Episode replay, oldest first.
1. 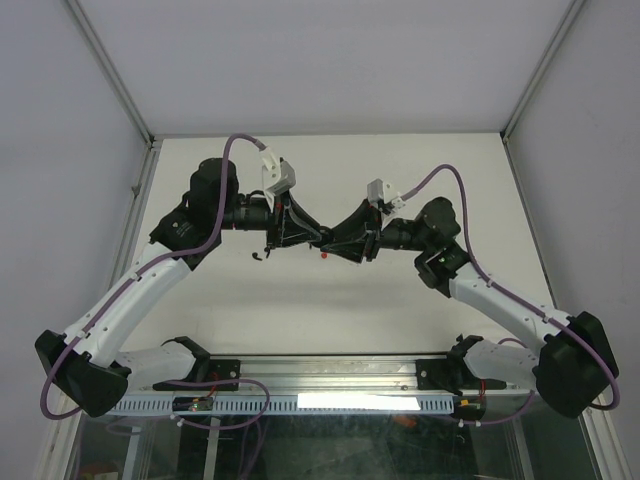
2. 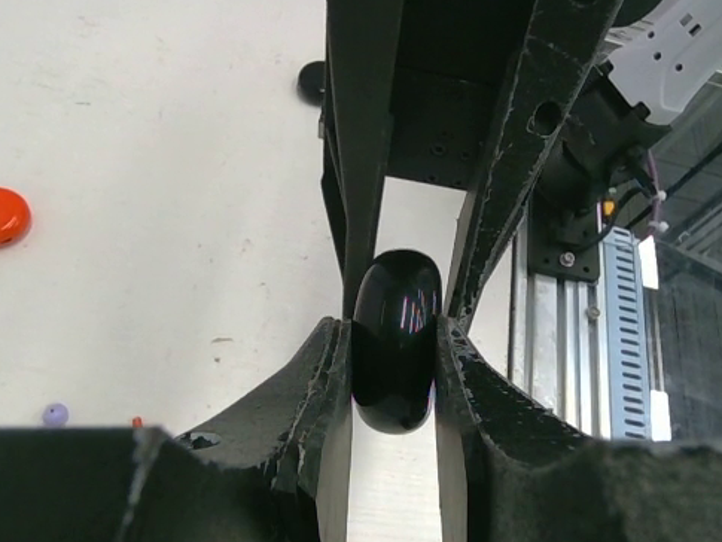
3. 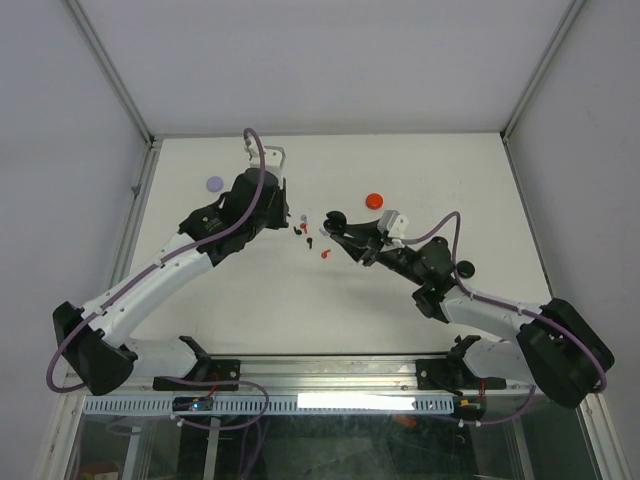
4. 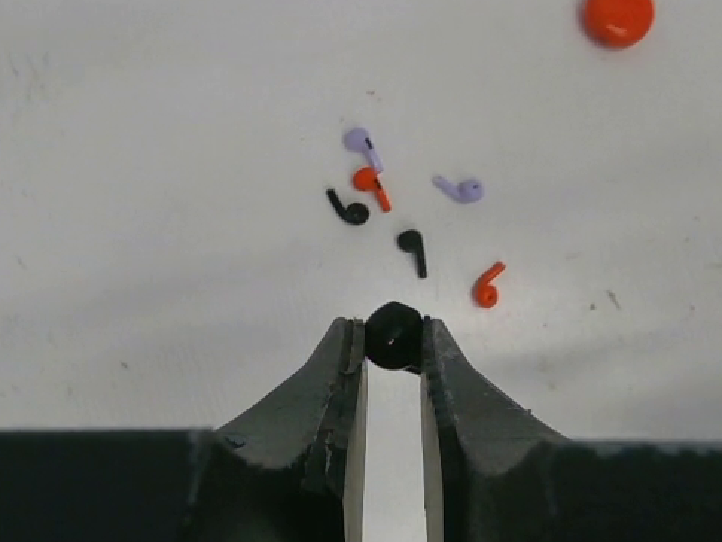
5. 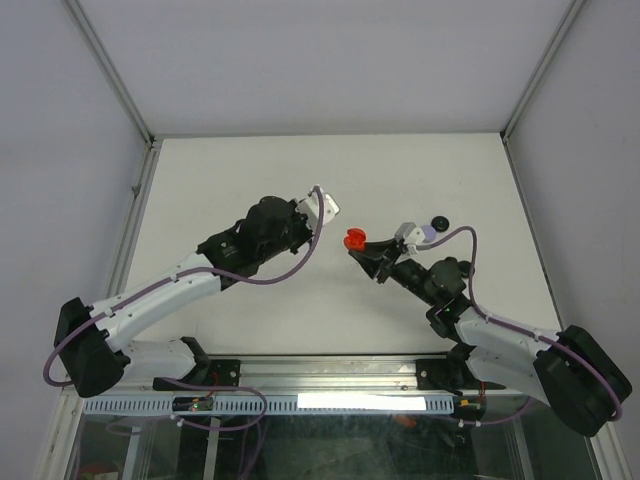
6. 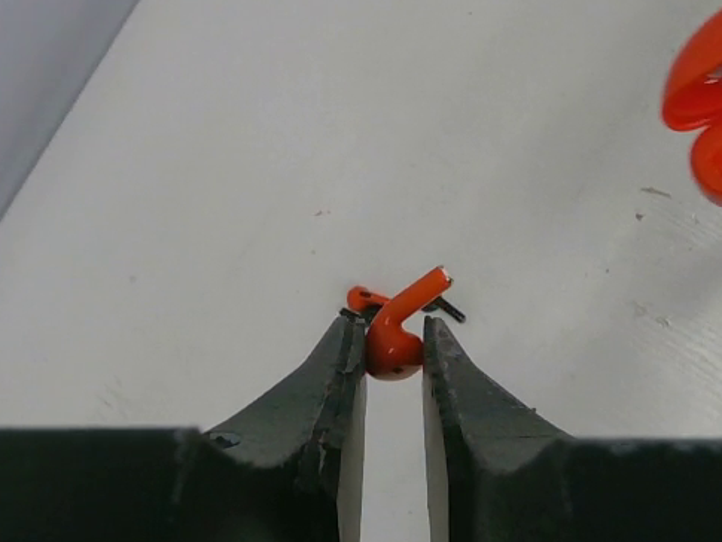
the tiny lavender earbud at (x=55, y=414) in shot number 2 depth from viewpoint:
42 cm
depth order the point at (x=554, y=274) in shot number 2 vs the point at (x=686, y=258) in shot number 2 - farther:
The point at (x=686, y=258) in shot number 2
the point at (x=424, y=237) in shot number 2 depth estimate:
53 cm
